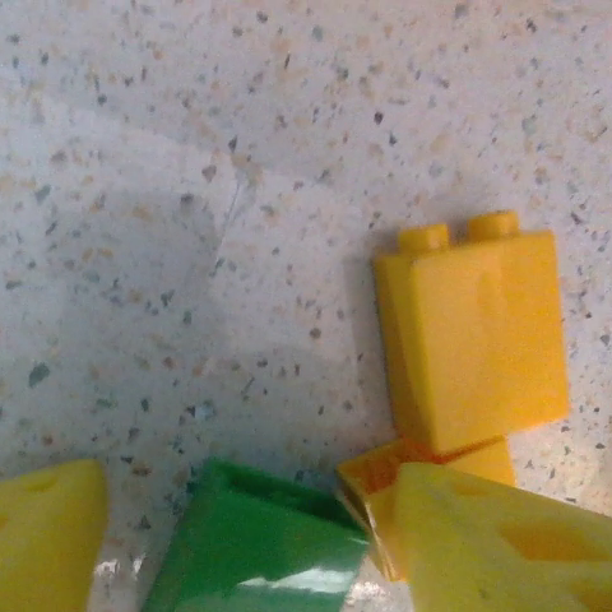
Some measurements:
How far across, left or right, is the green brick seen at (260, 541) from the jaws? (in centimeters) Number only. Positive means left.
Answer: -0.2
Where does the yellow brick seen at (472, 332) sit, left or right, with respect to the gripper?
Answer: right
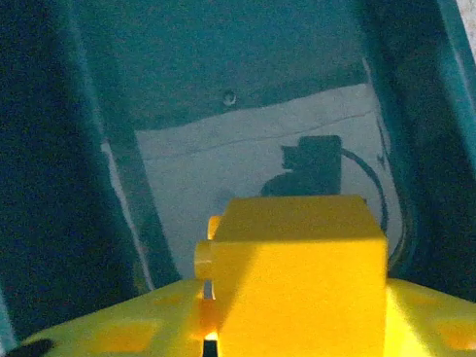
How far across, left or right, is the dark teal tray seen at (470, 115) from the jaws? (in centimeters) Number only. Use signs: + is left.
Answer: -5.3
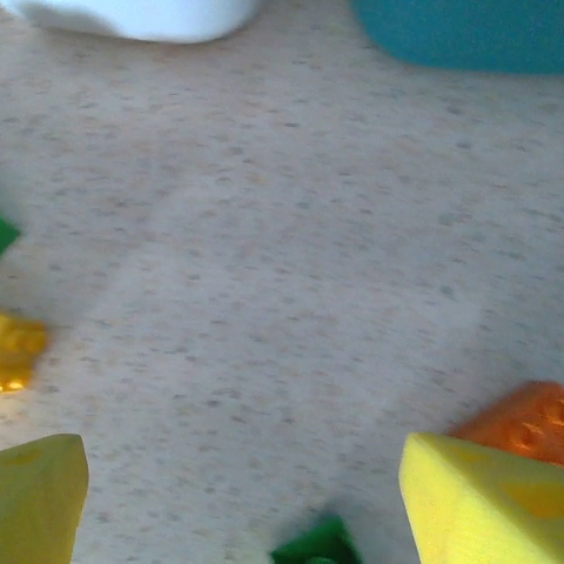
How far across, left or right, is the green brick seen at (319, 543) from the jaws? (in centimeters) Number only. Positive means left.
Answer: -3.0
